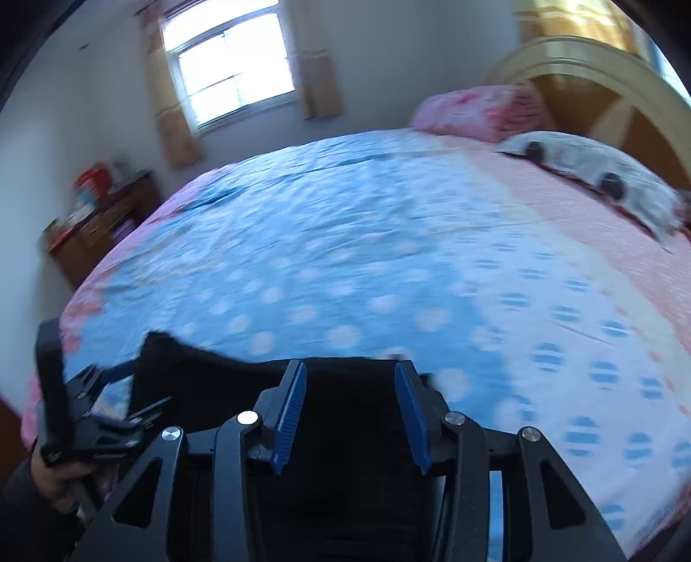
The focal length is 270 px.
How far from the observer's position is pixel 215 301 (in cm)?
35.3

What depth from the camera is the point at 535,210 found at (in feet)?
1.252

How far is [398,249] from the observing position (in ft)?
1.177

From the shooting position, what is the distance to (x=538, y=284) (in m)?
0.234

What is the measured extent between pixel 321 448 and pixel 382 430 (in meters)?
0.045

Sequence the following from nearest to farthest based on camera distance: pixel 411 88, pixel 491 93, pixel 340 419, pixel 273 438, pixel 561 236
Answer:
pixel 273 438, pixel 340 419, pixel 561 236, pixel 491 93, pixel 411 88

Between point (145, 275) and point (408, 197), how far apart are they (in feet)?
1.975

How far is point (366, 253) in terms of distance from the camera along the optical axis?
0.365 meters

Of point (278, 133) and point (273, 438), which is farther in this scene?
point (278, 133)

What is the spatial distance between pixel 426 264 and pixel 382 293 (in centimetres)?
7.2

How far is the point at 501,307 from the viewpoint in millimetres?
228

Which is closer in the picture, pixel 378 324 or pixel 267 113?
pixel 378 324

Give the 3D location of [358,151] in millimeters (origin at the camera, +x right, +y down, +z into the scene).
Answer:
(37, -511, 837)

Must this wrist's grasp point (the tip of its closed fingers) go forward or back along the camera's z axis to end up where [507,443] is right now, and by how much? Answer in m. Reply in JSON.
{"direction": "back", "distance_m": 0.065}

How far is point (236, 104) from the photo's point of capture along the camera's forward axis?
172.9cm

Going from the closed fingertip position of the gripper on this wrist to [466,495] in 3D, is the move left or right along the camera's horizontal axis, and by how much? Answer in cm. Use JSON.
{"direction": "right", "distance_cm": 2.6}

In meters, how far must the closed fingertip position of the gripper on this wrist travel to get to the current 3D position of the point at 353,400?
0.064

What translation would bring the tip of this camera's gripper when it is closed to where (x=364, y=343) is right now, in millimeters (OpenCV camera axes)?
(14, 7, 120)

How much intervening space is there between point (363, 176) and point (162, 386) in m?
0.598

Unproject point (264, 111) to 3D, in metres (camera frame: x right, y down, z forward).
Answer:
(-0.703, -1.562, 1.751)

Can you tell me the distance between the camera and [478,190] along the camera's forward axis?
1.533 feet

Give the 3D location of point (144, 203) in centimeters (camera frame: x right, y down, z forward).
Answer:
(-188.6, -86.3, 180.2)

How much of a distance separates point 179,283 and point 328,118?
6.609 ft

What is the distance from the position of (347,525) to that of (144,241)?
2.797ft

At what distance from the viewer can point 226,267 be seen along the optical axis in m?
0.419

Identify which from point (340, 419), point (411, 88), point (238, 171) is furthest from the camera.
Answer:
point (411, 88)

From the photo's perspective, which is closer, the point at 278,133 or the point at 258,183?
the point at 258,183
